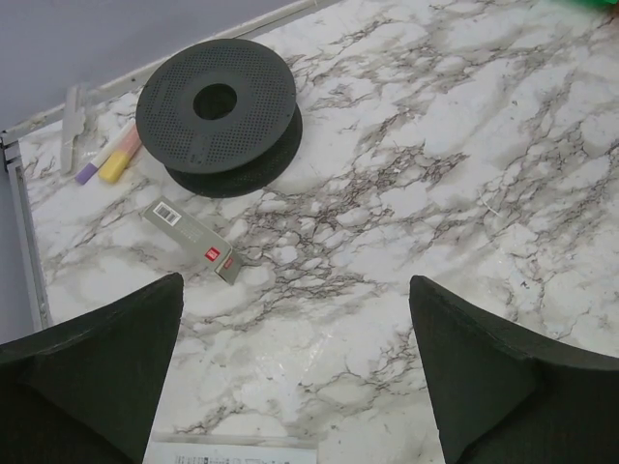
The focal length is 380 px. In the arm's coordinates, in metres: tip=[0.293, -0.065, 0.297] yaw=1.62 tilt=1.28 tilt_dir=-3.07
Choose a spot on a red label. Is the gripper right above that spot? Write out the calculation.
Red label: pixel (214, 253)
Where the gripper would land: (331, 356)
Offset right in the picture ≈ -0.119 m
Offset up in the picture ≈ 0.100 m
Picture right, in the arm's axes = (cos(yaw), sin(yaw)) = (cos(1.62), sin(1.62)) = (-0.049, 0.999)
Picture up, in the arm's axes = (-sin(yaw), cos(yaw)) = (-0.999, -0.049)
Move = offset right × picture right + offset up × picture up = -0.119 × (-0.049, 0.999) + 0.100 × (-0.999, -0.049) = (-0.094, -0.124) m
Target = tip + move = (0.293, -0.065) + (-0.094, -0.124) = (0.199, -0.189) m
Distance to move = √((-0.094)² + (-0.124)²) = 0.156 m
Lined up (within 0.02 m)? 0.156 ≥ 0.02, so no
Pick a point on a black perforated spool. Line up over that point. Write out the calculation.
Black perforated spool: pixel (216, 111)
Where the gripper would land: (331, 356)
Offset right in the picture ≈ -0.139 m
Offset up in the picture ≈ 0.297 m
Picture right, in the arm's axes = (cos(yaw), sin(yaw)) = (cos(1.62), sin(1.62)) = (-0.049, 0.999)
Picture up, in the arm's axes = (-sin(yaw), cos(yaw)) = (-0.999, -0.049)
Move = offset right × picture right + offset up × picture up = -0.139 × (-0.049, 0.999) + 0.297 × (-0.999, -0.049) = (-0.290, -0.153) m
Target = tip + move = (0.293, -0.065) + (-0.290, -0.153) = (0.003, -0.218) m
Distance to move = √((-0.290)² + (-0.153)²) = 0.328 m
Lined up already (within 0.02 m)? 0.328 ≥ 0.02, so no
